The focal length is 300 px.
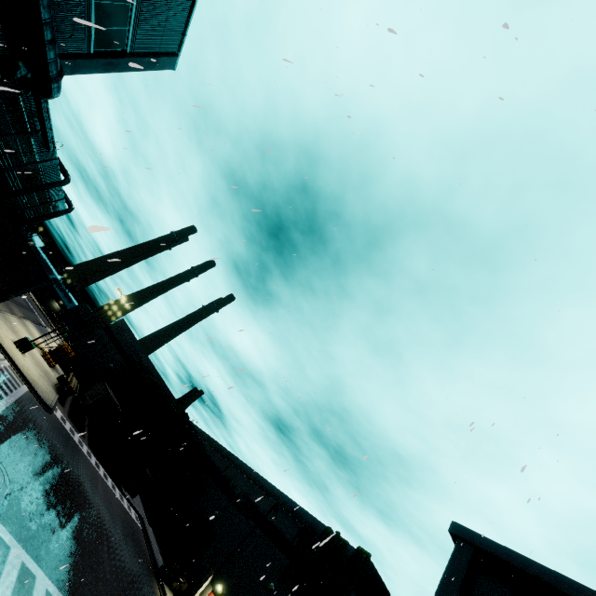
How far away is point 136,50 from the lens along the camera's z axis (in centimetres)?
1402

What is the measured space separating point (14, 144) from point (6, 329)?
89.7 feet

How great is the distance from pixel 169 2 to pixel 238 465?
1582 inches

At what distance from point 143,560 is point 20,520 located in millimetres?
16934

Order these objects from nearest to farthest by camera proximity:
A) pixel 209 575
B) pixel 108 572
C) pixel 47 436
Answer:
pixel 108 572, pixel 47 436, pixel 209 575

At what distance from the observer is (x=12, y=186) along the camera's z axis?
4769cm

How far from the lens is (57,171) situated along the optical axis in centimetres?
4975

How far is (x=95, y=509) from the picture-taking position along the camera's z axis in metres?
20.5

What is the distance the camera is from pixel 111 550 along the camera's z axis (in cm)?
1839

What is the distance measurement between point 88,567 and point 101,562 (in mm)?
2358

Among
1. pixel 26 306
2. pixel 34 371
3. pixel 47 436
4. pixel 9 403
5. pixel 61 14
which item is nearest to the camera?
pixel 61 14

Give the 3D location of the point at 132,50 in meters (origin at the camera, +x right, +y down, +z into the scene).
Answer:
(-7.72, -11.54, 13.91)

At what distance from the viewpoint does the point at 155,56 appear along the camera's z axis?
14.6 m

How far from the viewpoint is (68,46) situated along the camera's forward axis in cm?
1220

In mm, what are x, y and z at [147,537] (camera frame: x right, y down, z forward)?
(-14415, 22984, 28562)

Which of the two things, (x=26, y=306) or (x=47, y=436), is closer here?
(x=47, y=436)

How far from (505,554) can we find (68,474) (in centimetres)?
2730

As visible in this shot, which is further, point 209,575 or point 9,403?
point 209,575

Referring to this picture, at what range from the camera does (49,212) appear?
62.5 meters

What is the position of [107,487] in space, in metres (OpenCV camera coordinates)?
(-17.54, 17.46, 27.45)

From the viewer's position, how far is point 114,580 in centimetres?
1603

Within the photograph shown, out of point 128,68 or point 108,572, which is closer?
point 128,68

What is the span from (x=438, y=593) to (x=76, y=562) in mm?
18827
